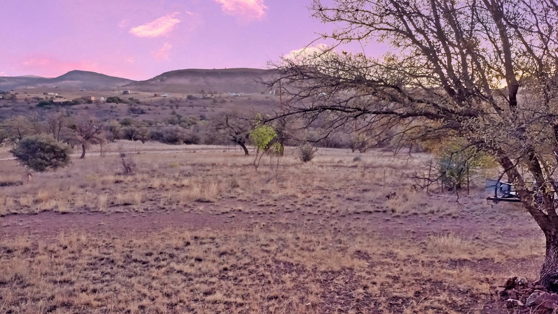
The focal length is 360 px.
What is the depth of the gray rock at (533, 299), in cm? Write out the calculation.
Edge pixels: (537, 291), (527, 306)
Real size ≈ 22.5 cm
Apparent size = √((537 - 527)² + (306 - 291)²) = 18 px
Distance = focal length × real size / apparent size = 360 × 22.5 / 18 = 450.0 cm
